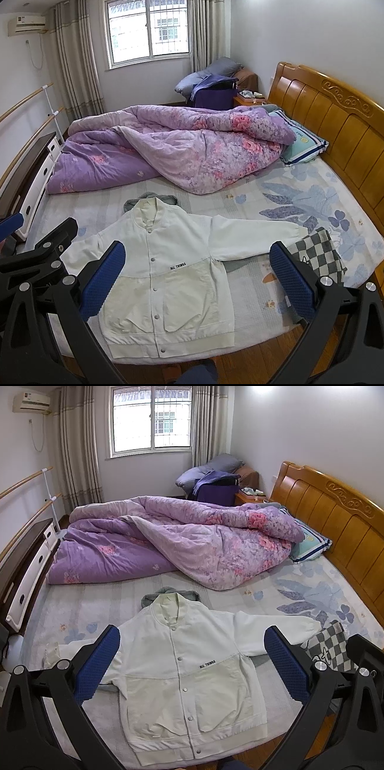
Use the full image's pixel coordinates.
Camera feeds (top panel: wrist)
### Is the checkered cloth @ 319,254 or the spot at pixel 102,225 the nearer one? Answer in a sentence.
The checkered cloth @ 319,254 is closer.

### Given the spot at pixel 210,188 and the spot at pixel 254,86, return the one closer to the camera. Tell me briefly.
Should be the spot at pixel 210,188.

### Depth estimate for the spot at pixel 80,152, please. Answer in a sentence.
The depth is 1.110 m.

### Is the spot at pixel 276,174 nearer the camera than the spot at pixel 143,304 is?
No.

